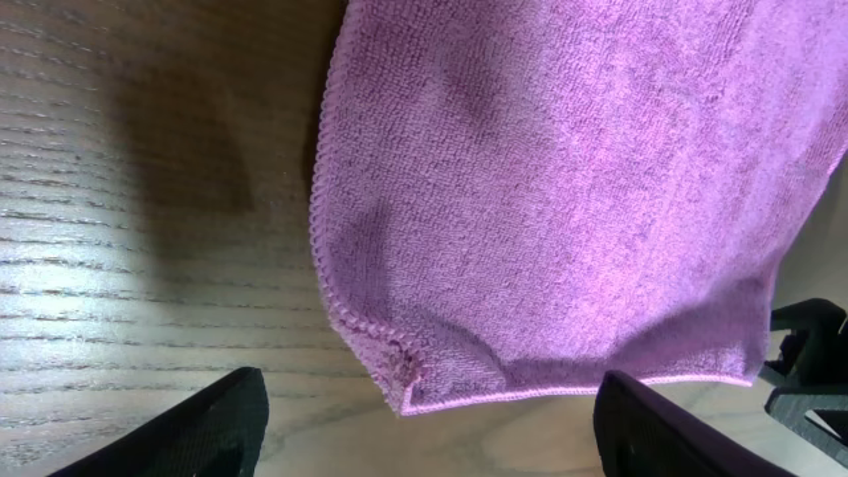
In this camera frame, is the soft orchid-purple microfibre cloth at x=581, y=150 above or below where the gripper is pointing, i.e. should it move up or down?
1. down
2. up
2
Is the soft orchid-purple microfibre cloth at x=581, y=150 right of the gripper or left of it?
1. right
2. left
1
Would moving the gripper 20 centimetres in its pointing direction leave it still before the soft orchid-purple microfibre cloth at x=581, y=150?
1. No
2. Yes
1
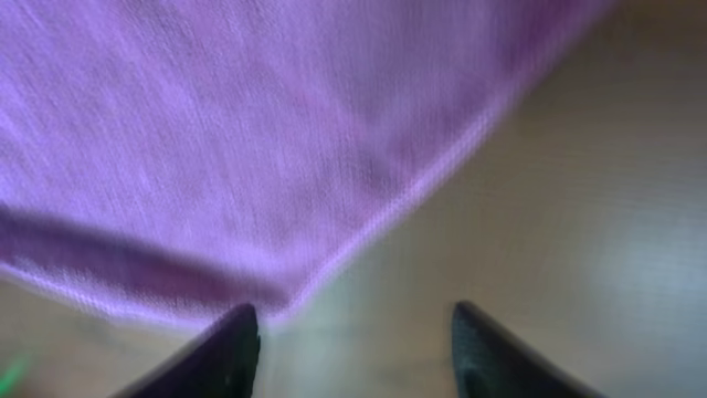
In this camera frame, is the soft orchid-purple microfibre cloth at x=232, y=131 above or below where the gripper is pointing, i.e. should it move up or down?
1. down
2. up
2
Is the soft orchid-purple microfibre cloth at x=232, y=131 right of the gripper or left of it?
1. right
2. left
2
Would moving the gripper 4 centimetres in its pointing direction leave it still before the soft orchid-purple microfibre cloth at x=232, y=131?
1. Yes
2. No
1
